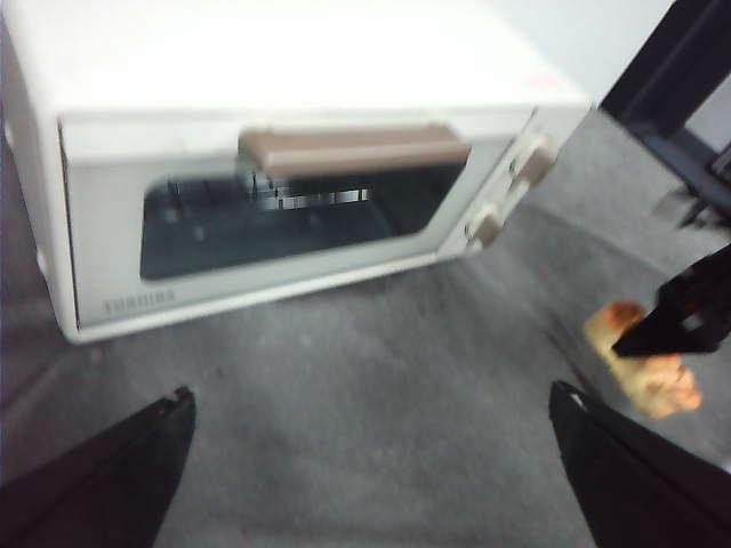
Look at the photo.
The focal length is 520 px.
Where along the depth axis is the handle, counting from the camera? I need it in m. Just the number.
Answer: 0.258
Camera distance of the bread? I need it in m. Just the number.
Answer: 0.434
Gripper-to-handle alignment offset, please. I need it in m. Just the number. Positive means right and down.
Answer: (-0.011, -0.038)
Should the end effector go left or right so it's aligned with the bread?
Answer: right
